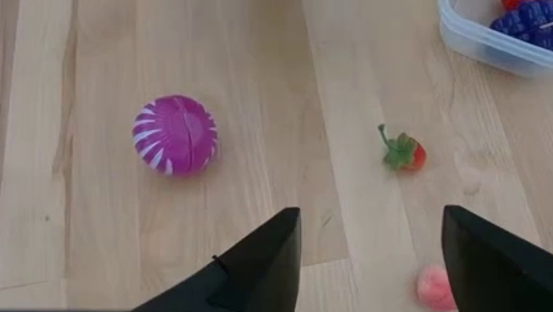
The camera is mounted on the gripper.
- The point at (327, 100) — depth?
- Approximately 32.9 cm.
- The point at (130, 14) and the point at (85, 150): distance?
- ~12.2 cm
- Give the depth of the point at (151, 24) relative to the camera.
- It's about 36.2 cm away.
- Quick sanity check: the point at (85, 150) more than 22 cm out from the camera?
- yep
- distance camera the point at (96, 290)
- Its depth is about 29.2 cm.
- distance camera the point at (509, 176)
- Close to 29.8 cm.
